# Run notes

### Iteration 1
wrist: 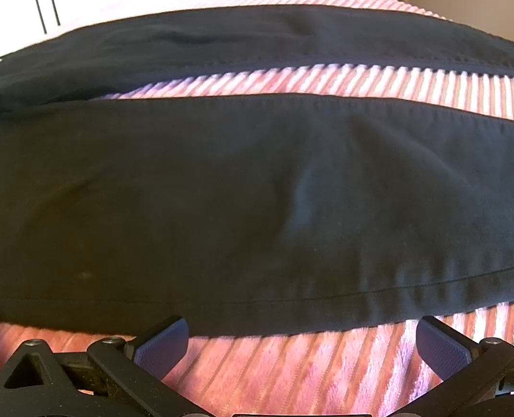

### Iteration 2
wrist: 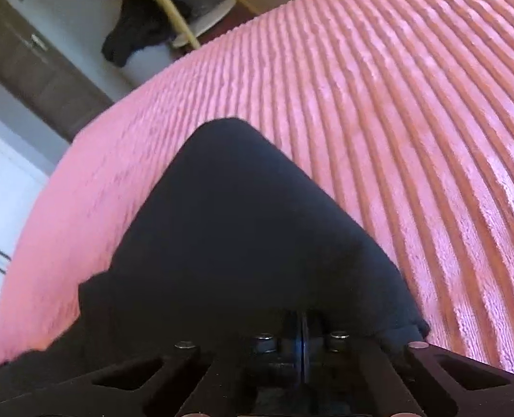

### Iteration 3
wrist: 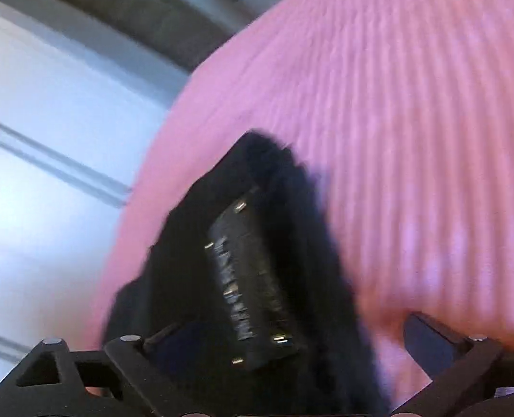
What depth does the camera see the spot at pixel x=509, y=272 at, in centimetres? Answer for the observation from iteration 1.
17.3 cm
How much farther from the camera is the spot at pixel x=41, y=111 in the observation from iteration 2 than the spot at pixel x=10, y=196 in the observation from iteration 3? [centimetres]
139.3 cm
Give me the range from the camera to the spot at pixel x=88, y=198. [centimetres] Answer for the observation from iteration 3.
144.7 cm
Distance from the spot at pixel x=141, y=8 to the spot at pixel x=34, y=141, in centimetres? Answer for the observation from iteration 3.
179.5 cm
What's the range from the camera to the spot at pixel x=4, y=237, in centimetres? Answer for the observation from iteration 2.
127.3 cm
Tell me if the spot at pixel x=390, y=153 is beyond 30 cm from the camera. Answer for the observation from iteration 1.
No
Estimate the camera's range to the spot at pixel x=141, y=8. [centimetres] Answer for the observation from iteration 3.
249.6 cm
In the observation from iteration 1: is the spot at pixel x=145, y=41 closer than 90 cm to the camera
Yes
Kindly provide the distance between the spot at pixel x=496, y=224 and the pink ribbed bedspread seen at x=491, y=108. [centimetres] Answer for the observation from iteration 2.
7.4 cm
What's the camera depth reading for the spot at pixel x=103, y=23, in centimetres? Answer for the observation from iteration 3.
272.3 cm
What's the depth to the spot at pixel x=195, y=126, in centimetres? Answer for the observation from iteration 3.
59.8 cm
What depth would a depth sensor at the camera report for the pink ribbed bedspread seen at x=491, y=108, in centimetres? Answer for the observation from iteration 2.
15.7 cm
